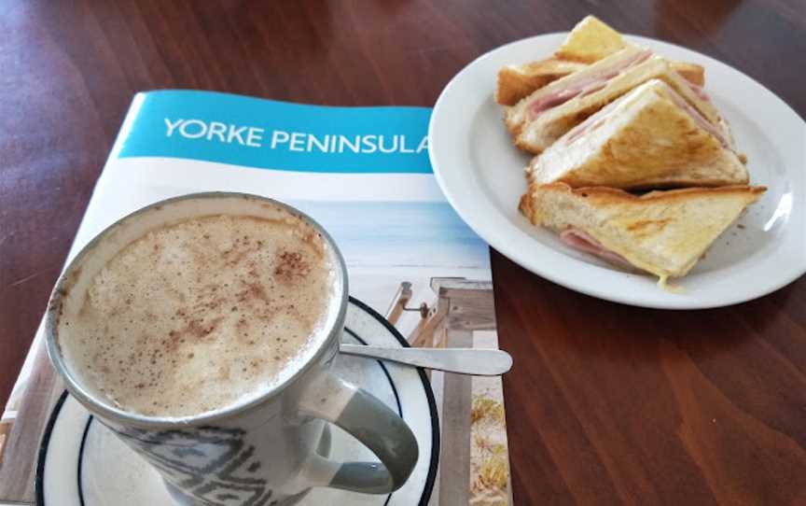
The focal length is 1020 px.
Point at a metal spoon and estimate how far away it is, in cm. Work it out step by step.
Location: (441, 358)
Opposite edges: (339, 349), (510, 364)
Size in pixels = sqrt((510 - 339)**2 + (364 - 349)**2) = 172 px
True size ~ 7.2 cm
Depth = focal length * true size / size in pixels = 1020 * 7.2 / 172 = 42.7 cm
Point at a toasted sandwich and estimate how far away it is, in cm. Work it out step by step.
Location: (639, 222)
Opposite edges: (521, 211), (732, 222)
Size in pixels = sqrt((732 - 521)**2 + (222 - 211)**2) = 211 px
True size ~ 10.4 cm
Depth = focal length * true size / size in pixels = 1020 * 10.4 / 211 = 50.3 cm
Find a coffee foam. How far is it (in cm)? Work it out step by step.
Location: (201, 315)
Opposite edges: (72, 367), (333, 262)
Size in pixels = sqrt((333 - 72)**2 + (367 - 262)**2) = 281 px
True size ~ 10.5 cm
Depth = focal length * true size / size in pixels = 1020 * 10.5 / 281 = 38.1 cm
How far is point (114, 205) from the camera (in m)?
0.493
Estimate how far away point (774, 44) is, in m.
0.624
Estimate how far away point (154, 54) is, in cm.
59.4
